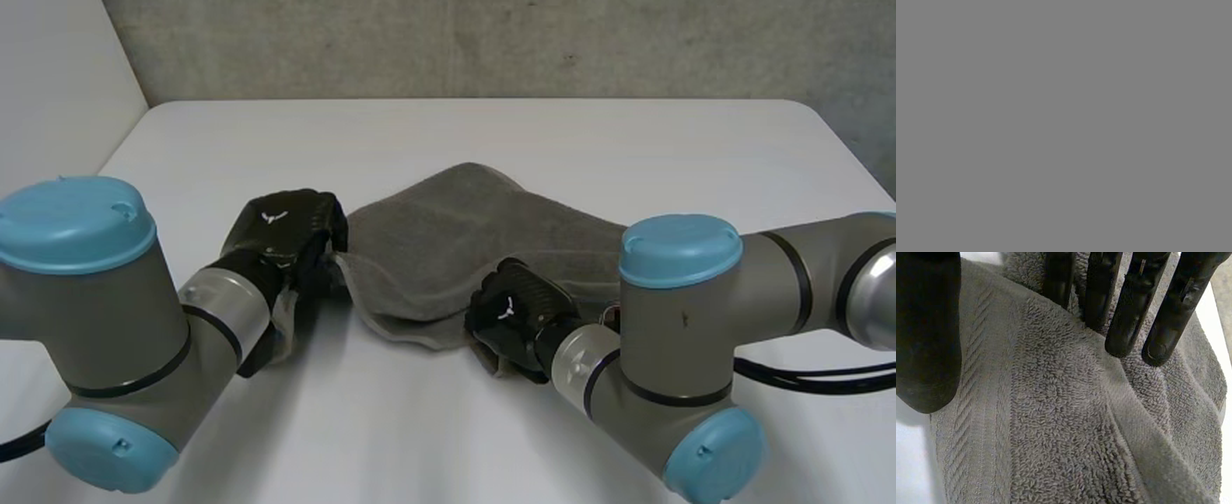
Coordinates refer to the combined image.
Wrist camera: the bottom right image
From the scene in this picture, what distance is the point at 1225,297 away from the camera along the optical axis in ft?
2.129

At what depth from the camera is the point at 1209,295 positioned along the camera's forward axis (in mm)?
650

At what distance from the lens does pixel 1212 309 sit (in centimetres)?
63.2

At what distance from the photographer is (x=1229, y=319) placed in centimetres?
63.0
